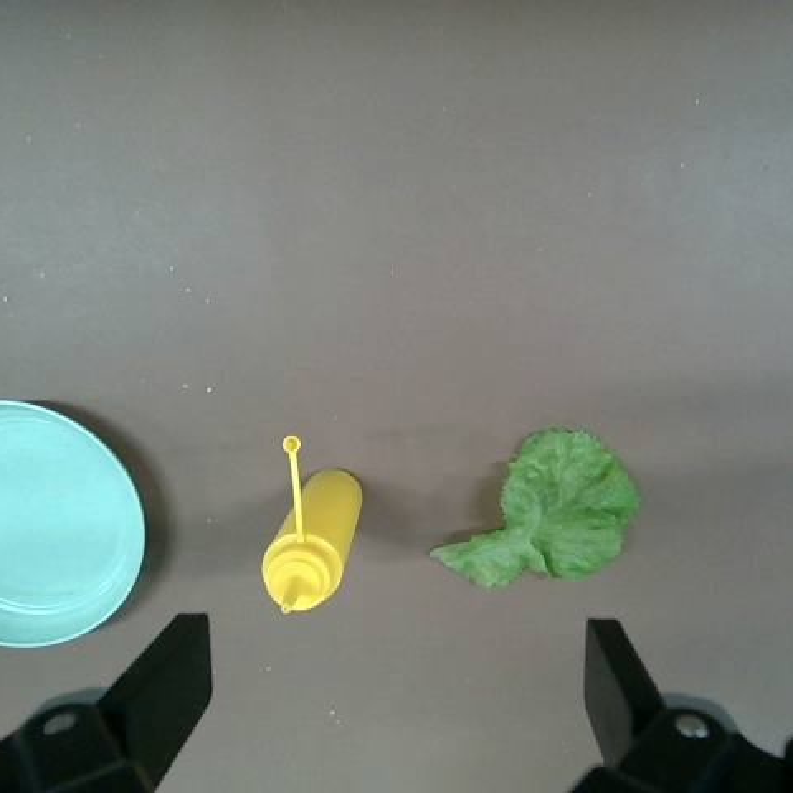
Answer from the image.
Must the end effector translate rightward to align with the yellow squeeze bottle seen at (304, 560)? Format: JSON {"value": false}
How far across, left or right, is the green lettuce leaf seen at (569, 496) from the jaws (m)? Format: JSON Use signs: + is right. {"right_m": 0.112}
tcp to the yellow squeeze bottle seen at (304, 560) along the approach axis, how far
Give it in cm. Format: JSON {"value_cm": 19.9}
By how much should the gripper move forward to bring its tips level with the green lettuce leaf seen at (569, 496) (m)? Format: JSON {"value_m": 0.343}
